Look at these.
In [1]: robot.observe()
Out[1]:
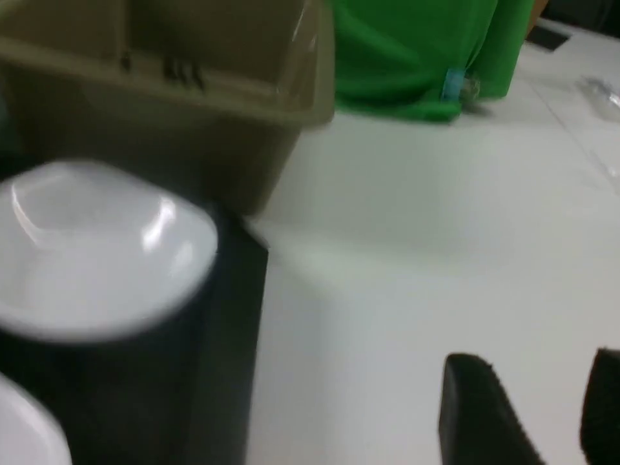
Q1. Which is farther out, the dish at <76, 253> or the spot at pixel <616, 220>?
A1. Of the dish at <76, 253> and the spot at pixel <616, 220>, the one sitting further away is the spot at pixel <616, 220>.

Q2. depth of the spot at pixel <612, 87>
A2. The spot at pixel <612, 87> sits 89.5 centimetres from the camera.

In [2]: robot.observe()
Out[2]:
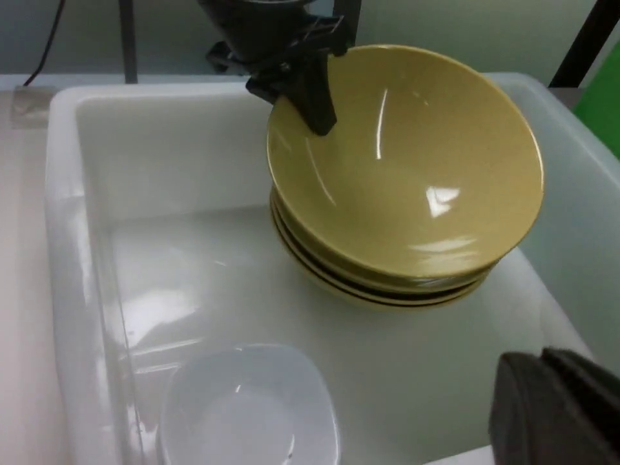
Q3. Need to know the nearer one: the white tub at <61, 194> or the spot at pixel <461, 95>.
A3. Between the white tub at <61, 194> and the spot at pixel <461, 95>, the one that comes first in depth is the white tub at <61, 194>.

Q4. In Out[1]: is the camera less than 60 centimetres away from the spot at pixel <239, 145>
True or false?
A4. True.

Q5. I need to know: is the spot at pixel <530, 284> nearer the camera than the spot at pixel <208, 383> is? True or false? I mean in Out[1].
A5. False.

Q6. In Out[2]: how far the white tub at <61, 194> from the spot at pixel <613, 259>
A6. The white tub at <61, 194> and the spot at pixel <613, 259> are 48.8 centimetres apart.

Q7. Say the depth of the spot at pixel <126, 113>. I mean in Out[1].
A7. The distance between the lens and the spot at pixel <126, 113> is 36.3 centimetres.

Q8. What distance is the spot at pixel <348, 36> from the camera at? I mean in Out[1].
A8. Along the camera's viewing axis, the spot at pixel <348, 36> is 58.7 centimetres out.

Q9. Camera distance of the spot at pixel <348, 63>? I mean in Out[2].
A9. The range from the camera to the spot at pixel <348, 63> is 52.8 centimetres.

